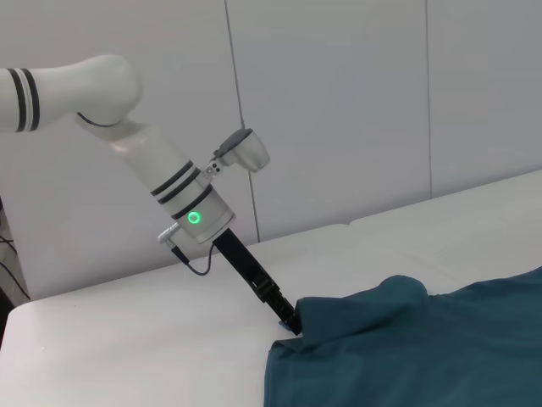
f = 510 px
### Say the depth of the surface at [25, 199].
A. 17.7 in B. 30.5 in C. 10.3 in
B

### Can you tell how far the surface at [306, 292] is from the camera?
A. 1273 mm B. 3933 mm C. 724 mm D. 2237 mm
C

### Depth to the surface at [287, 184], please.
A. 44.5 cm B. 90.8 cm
B

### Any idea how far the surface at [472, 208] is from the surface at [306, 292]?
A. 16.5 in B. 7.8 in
A

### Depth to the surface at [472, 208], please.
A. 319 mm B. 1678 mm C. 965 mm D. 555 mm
C

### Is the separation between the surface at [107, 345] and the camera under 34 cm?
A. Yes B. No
B

